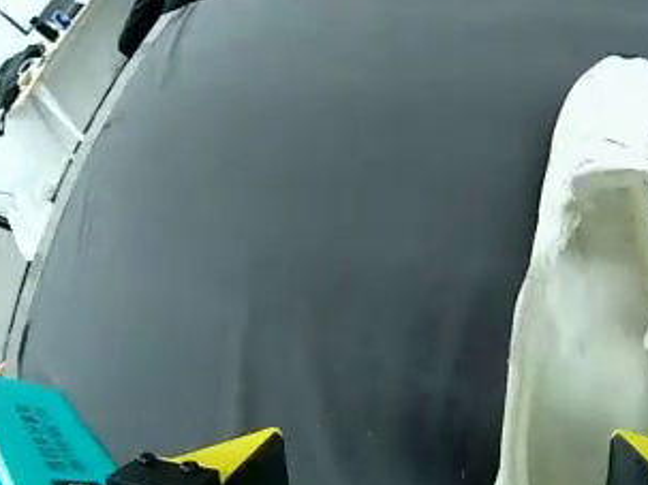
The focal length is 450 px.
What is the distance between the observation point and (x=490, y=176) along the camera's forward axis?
28.7cm

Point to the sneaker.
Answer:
(614, 323)

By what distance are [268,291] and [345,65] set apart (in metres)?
0.23

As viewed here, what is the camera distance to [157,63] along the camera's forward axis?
2.303 ft

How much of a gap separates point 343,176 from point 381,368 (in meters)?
0.15

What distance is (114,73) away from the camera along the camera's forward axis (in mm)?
2537

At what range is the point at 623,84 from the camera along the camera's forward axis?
0.643ft

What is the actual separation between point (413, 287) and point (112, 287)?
1.257 ft

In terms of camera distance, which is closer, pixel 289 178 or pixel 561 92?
pixel 561 92

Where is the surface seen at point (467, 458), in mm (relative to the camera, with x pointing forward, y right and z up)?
(227, 76, -124)

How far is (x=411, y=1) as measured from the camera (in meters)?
0.41

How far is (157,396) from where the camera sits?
391 millimetres

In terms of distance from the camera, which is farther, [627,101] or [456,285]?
[456,285]

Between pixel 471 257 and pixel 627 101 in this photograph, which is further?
pixel 471 257

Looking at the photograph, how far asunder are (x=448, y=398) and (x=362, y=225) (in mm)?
139

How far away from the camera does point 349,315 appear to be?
1.004 ft

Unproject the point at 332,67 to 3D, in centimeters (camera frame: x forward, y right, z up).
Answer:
(42.5, 0.1, 17.2)

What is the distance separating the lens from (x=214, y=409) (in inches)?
13.59
